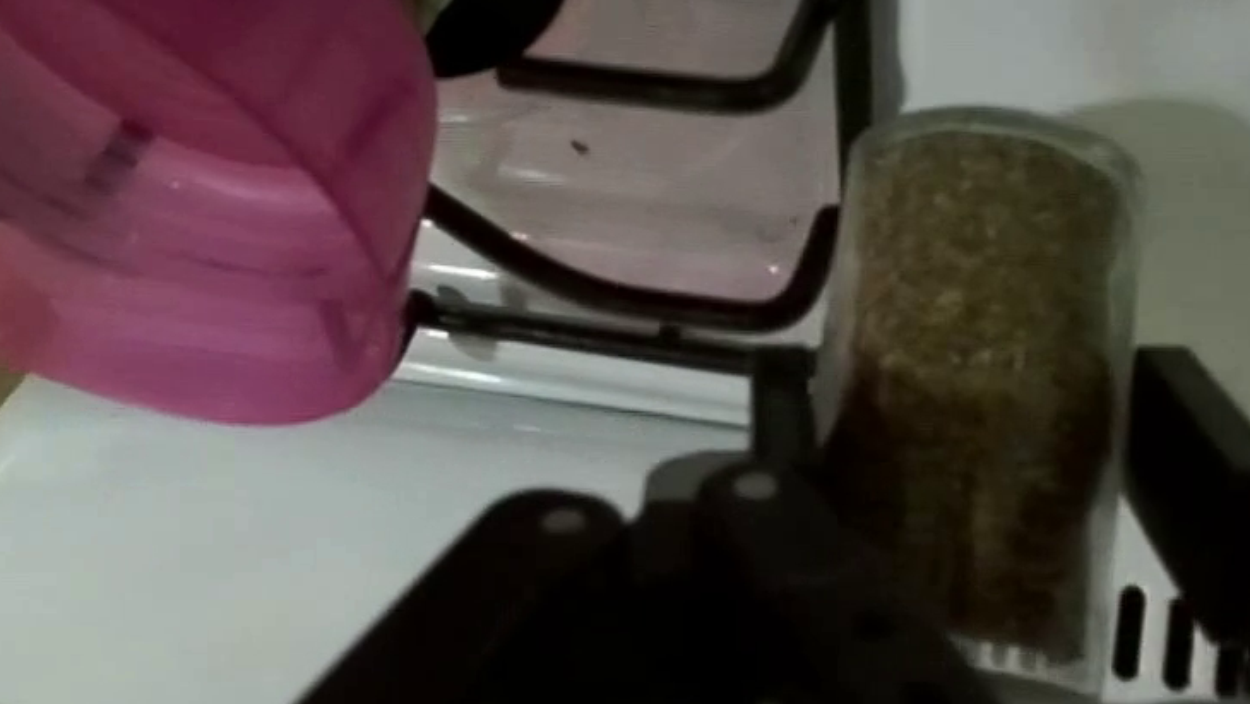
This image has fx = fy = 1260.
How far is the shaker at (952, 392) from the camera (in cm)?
14.7
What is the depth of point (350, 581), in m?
0.321
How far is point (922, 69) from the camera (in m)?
0.222
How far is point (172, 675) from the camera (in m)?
0.318
